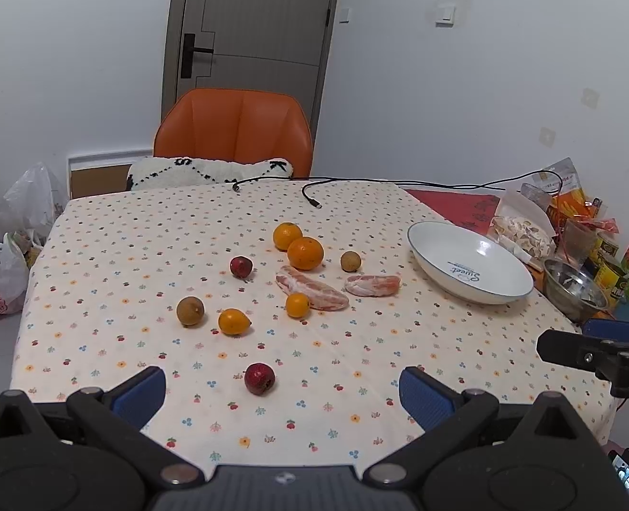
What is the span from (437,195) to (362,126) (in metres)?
0.935

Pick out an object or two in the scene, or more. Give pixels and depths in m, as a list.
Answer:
- door (250, 29): 1.563 m
- orange chair (235, 128): 1.062 m
- cloth-covered table (106, 252): 0.400 m

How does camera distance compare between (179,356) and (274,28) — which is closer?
(179,356)

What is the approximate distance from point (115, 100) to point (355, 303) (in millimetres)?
1656

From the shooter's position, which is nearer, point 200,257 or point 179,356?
point 179,356

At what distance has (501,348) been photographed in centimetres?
37.2

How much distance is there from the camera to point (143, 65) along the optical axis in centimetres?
141.0

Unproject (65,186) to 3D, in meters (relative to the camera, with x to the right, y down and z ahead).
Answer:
(-1.202, -0.368, 1.406)

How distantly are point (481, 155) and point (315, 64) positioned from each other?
3.838 ft

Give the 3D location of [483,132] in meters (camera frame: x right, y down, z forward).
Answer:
(0.597, -0.441, 1.102)

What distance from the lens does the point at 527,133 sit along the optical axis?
94.8 centimetres

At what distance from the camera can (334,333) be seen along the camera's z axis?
1.151ft

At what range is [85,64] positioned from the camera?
1254 mm

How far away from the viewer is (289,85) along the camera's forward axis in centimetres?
183.4

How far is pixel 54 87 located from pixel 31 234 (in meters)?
0.722

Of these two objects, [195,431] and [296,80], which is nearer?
[195,431]

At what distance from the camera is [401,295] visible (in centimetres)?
43.3

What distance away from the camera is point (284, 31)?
165.0 centimetres
